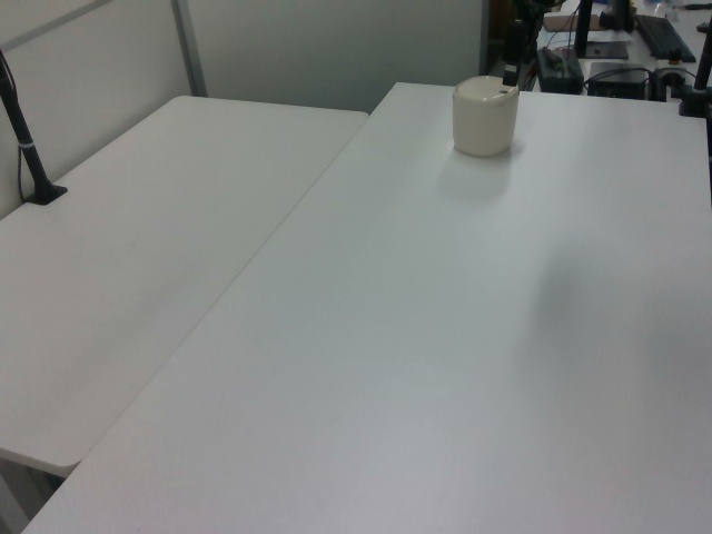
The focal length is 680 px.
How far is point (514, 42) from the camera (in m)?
0.962
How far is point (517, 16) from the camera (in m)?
0.971
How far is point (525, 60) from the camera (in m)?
1.087
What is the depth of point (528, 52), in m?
1.078
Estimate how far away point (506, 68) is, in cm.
101.1
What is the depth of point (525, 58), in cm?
108.5
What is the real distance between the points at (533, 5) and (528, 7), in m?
0.007
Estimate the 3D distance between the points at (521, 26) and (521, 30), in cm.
0.6
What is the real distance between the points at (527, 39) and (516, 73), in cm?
5.0
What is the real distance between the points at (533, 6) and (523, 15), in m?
0.018
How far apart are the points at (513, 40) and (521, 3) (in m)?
0.053
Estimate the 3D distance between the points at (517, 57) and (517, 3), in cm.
7.4
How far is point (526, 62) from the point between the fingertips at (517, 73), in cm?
4.4
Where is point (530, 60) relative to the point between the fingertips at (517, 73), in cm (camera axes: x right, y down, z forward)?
2.5, -2.8, 2.4
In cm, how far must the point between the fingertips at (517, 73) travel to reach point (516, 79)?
5.2
